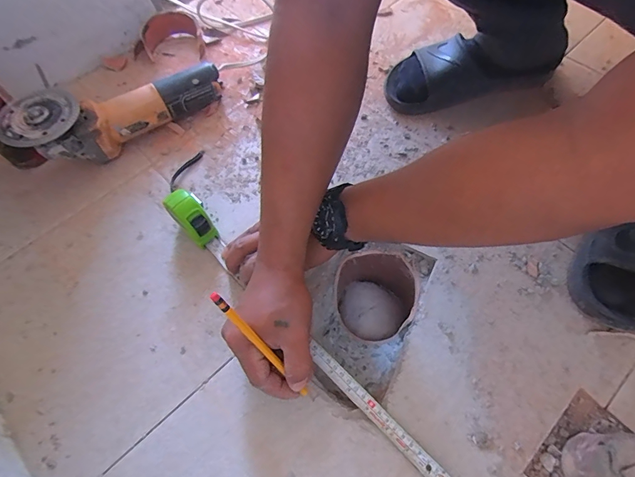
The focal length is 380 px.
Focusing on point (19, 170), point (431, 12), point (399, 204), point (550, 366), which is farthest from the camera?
point (431, 12)

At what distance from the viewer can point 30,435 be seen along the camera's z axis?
16.26 inches

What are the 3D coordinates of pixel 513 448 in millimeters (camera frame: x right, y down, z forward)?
(189, 202, 377)

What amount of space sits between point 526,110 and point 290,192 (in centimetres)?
46.3

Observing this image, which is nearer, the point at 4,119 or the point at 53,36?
the point at 4,119

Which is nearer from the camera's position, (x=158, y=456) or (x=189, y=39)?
(x=158, y=456)

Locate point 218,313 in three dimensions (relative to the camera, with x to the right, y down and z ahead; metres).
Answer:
(-0.115, 0.086, 0.452)

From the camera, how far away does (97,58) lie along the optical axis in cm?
66.1

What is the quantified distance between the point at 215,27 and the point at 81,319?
0.536 metres

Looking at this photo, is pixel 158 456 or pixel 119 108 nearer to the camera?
pixel 158 456

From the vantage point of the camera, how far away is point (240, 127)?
584 millimetres

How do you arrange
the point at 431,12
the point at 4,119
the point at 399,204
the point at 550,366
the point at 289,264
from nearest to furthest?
the point at 399,204
the point at 289,264
the point at 550,366
the point at 4,119
the point at 431,12

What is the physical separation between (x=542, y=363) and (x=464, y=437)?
0.379 ft

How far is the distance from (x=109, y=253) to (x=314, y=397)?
0.317 m

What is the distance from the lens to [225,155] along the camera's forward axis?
0.562 meters

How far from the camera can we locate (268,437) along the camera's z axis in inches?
15.41

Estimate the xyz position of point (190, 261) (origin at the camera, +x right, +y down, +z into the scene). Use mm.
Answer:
(-160, 28, 490)

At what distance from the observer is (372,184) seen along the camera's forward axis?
356mm

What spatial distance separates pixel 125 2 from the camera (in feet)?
2.076

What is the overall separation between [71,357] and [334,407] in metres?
0.299

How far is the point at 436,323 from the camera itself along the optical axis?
1.417ft

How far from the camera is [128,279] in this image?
0.481m

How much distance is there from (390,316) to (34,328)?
44.7 cm
